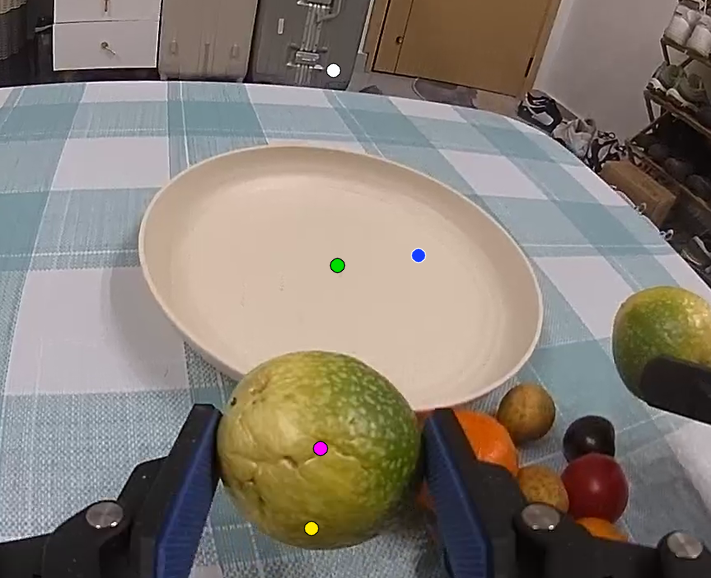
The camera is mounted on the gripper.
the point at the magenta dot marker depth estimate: 10 centimeters
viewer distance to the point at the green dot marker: 29 centimeters
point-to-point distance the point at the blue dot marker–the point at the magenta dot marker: 23 centimeters
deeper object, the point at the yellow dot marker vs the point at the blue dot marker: the point at the blue dot marker
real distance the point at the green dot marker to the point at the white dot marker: 162 centimeters
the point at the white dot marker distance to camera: 171 centimeters
